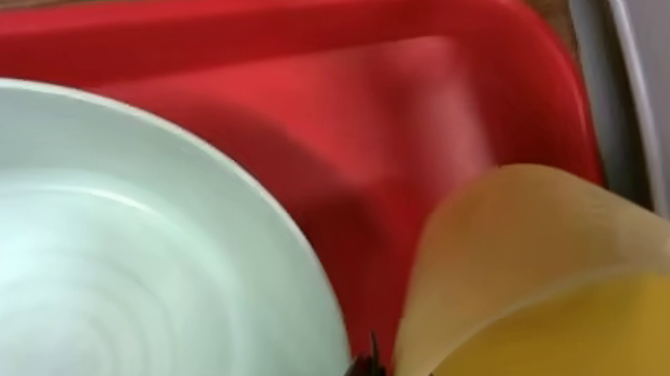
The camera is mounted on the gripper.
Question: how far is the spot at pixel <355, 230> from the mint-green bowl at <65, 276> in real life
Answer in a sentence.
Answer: It's about 75 millimetres.

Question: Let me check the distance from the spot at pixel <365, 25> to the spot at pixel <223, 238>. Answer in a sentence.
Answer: I'd say 72 millimetres.

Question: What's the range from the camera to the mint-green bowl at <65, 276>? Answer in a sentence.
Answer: It's about 135 millimetres away.

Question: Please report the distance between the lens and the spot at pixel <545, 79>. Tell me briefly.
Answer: Around 160 millimetres.

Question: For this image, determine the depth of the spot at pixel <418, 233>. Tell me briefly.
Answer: Depth: 166 millimetres.

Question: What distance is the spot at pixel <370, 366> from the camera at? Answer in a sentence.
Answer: That's 86 millimetres.

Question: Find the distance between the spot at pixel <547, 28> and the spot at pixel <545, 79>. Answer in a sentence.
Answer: They're about 15 millimetres apart.

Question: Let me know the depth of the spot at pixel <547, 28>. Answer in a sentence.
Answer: The camera is 157 millimetres from the spot at pixel <547, 28>.

